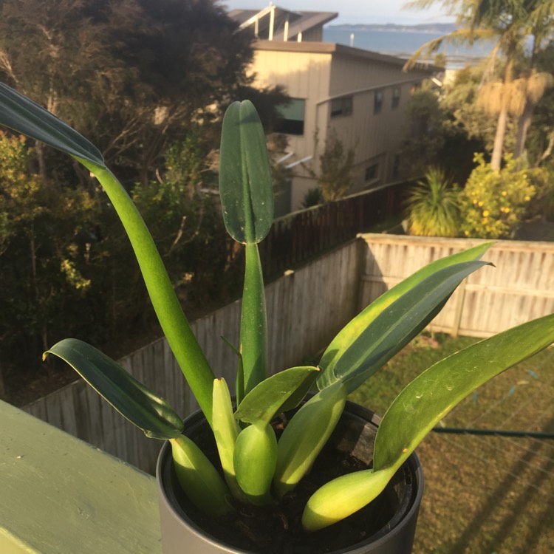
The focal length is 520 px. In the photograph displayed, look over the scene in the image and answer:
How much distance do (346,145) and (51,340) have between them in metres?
11.9

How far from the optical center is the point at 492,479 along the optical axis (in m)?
4.95

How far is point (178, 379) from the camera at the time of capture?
479 cm

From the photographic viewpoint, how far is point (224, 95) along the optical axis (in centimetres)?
983

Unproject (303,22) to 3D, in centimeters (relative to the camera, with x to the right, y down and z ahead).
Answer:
(92, -897, 1834)

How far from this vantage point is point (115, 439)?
425cm

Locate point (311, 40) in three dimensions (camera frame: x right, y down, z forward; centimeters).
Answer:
(130, -895, 1967)

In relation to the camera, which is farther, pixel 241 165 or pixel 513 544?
pixel 513 544

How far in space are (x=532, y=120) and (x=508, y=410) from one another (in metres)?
11.5

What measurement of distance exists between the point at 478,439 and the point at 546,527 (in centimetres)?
112

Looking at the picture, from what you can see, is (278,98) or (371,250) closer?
(371,250)

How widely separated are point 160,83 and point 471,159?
10.7 metres

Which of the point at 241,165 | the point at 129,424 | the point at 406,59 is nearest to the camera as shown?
the point at 241,165

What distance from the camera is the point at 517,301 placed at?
7.44 metres

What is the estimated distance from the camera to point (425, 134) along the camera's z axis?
1619cm

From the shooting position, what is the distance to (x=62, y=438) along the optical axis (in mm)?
1054

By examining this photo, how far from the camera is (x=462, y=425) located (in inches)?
224

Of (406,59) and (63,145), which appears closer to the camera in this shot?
(63,145)

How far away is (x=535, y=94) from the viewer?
12523mm

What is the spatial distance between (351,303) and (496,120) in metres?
9.65

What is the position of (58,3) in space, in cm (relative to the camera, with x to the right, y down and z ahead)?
(-284, -356, 677)

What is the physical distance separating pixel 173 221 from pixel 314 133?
28.2 ft

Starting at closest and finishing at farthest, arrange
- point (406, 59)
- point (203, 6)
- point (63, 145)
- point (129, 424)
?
point (63, 145), point (129, 424), point (203, 6), point (406, 59)
